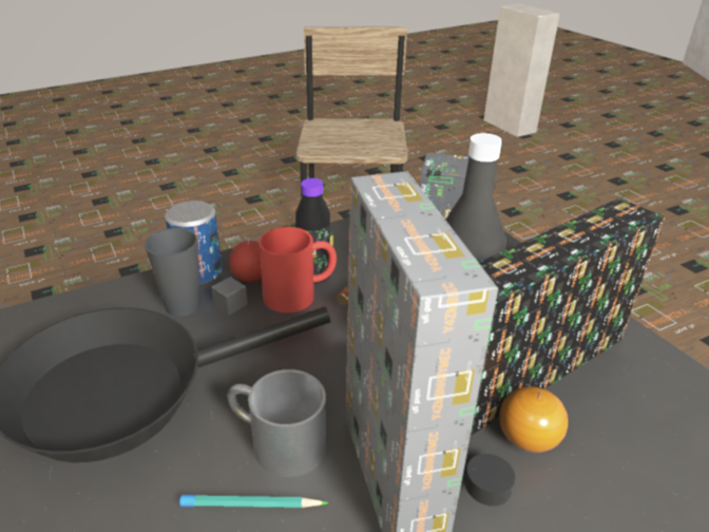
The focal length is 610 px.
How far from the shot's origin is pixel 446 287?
40.0cm

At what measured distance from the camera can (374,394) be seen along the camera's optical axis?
21.66 inches

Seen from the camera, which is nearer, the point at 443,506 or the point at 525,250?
the point at 443,506

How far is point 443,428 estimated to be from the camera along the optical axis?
1.538 ft

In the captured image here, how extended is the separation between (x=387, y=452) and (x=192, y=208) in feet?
1.683

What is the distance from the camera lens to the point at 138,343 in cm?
79.4

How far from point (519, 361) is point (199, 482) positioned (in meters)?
0.366

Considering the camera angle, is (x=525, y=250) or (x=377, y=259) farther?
(x=525, y=250)

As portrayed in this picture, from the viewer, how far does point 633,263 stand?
2.427ft

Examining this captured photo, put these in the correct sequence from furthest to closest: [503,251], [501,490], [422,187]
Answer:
[422,187]
[503,251]
[501,490]

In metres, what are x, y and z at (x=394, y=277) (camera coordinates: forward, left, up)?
(0.441, -0.028, -0.008)

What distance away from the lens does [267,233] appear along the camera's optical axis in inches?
33.81

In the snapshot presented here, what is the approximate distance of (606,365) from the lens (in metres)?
0.795

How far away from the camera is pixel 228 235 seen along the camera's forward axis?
9.023 ft

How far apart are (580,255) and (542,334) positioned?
9.3 centimetres

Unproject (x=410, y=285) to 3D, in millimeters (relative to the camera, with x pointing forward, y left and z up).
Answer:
(406, -37, -13)

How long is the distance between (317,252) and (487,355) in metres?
0.347
